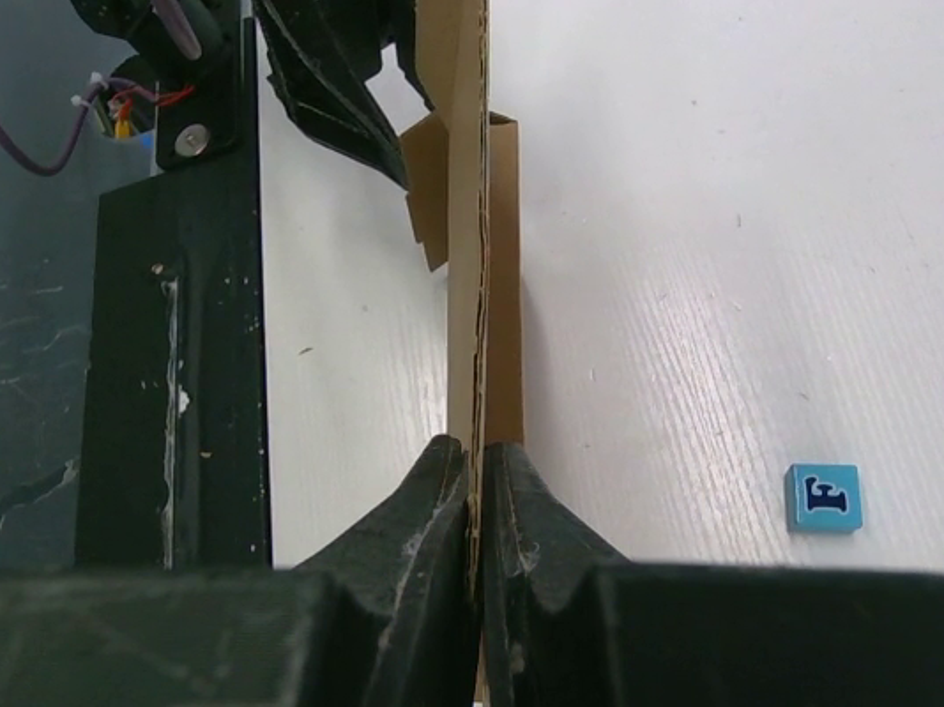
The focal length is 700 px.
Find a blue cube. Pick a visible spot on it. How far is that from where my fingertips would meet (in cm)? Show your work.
Where the fingertips would meet: at (477, 456), depth ≈ 14.9 cm
Blue cube: at (822, 497), depth ≈ 31.7 cm
Forward = object depth - fingertip depth = 31.7 - 14.9 = 16.8 cm
Right of the fingertips ≈ 15.6 cm
Down from the fingertips ≈ 4.0 cm
Straight-line distance = sqrt(forward^2 + right^2 + down^2) = sqrt(16.8^2 + 15.6^2 + 4.0^2) = 23.3 cm
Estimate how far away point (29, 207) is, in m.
0.55
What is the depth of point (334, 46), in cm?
30.6
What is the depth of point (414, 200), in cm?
36.0
